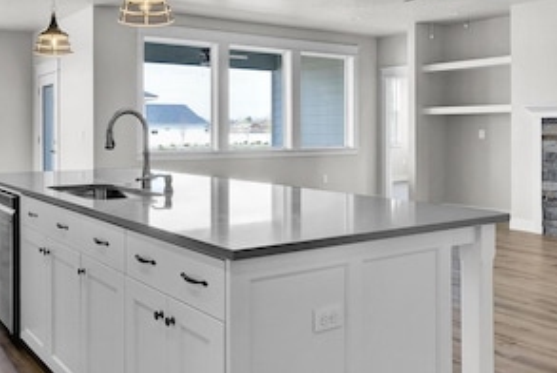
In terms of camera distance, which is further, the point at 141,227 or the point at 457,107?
the point at 457,107

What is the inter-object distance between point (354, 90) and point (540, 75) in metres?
3.14

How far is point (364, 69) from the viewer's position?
400 inches

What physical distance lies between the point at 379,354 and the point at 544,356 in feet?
6.19

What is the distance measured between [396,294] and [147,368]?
2.79 ft

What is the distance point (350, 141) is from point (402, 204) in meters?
7.58

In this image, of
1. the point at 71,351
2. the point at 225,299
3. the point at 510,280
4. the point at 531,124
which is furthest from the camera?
the point at 531,124

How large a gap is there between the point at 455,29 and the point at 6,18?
20.3 feet

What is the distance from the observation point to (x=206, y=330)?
5.91ft

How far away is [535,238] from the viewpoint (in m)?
7.29

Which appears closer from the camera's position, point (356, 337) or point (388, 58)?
point (356, 337)

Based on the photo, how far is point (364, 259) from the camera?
2.02 meters

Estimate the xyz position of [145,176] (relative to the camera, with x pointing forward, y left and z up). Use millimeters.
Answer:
(3303, 716, 57)

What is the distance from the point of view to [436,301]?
2.27 m

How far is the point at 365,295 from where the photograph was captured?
6.67 feet

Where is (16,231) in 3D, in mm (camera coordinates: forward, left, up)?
(3323, 1444, -248)

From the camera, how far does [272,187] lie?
3217 mm

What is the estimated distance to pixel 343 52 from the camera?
980 centimetres

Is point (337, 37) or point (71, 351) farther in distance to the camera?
point (337, 37)

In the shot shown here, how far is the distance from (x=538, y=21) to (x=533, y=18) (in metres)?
0.08

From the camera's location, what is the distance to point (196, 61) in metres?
8.41

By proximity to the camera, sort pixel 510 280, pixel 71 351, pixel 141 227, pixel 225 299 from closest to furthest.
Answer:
pixel 225 299
pixel 141 227
pixel 71 351
pixel 510 280

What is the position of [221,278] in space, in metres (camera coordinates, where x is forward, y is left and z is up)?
(1.73, 0.16, -0.25)
